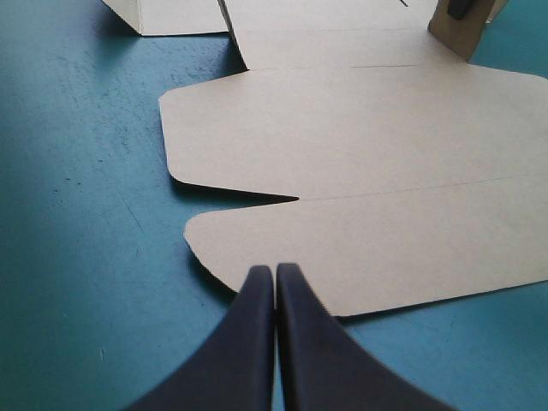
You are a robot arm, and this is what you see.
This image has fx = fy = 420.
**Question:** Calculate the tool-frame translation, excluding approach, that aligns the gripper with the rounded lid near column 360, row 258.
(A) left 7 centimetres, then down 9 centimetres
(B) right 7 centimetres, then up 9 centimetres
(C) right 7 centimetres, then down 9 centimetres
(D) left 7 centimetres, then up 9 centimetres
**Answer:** (C)

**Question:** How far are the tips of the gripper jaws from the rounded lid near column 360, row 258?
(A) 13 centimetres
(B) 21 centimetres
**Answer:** (B)

